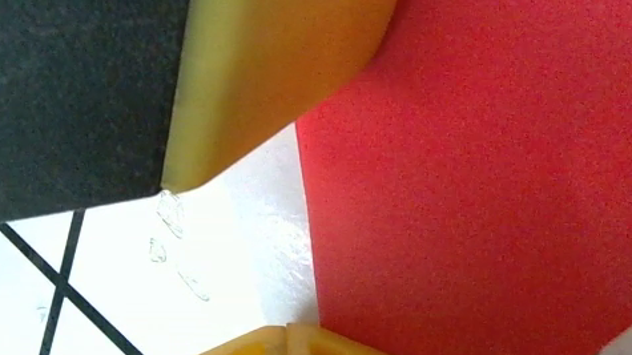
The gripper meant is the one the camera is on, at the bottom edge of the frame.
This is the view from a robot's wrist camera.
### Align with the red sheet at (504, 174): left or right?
right

